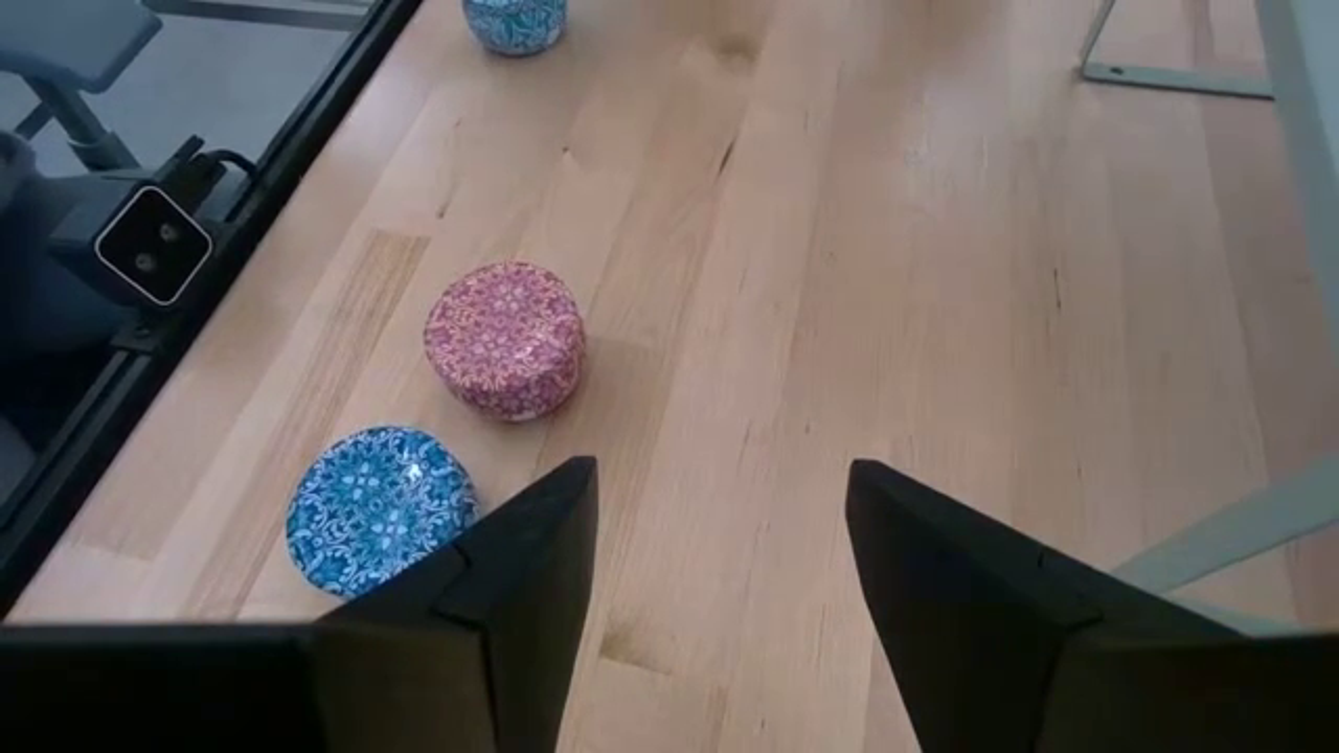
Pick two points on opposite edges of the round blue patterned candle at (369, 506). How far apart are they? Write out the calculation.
True size ~ 6.2 cm
Opposite edges: (292, 554), (452, 456)
Size in pixels = sqrt((452 - 292)**2 + (554 - 456)**2) = 188 px
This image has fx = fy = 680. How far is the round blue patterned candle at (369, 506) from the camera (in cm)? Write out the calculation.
Depth = focal length * true size / size in pixels = 680 * 6.2 / 188 = 22.4 cm
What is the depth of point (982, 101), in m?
0.37
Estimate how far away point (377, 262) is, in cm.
34.1
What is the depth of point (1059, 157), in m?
0.34
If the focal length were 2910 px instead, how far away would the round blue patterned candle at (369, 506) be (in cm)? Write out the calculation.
Depth = focal length * true size / size in pixels = 2910 * 6.2 / 188 = 96.0 cm
